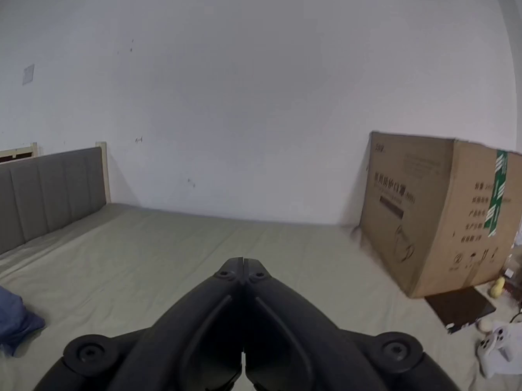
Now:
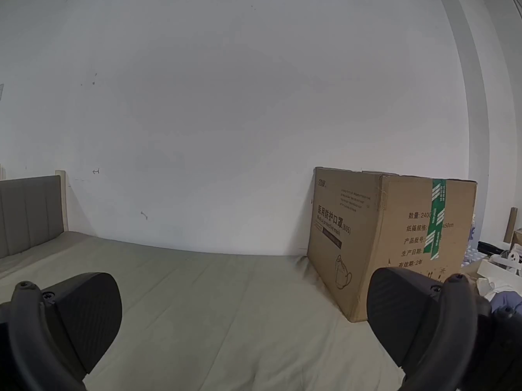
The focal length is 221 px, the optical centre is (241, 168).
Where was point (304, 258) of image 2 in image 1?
[358, 228]
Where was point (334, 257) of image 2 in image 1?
[393, 227]
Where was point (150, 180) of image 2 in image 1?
[198, 145]
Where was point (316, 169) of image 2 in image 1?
[373, 134]
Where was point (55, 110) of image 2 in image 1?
[92, 82]
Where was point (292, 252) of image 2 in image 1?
[346, 221]
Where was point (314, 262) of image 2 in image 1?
[368, 233]
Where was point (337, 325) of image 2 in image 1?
[396, 300]
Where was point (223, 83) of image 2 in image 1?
[273, 42]
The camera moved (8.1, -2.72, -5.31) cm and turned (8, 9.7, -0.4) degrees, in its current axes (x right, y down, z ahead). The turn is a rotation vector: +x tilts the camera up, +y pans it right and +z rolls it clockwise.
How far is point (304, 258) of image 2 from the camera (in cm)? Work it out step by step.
Same point in image 1: (358, 228)
Lens distortion: too large to triangulate
Depth by eye ≈ 111.0 cm
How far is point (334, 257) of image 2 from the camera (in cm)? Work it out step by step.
Same point in image 1: (393, 227)
Lens distortion: too large to triangulate
Depth by eye ≈ 79.7 cm
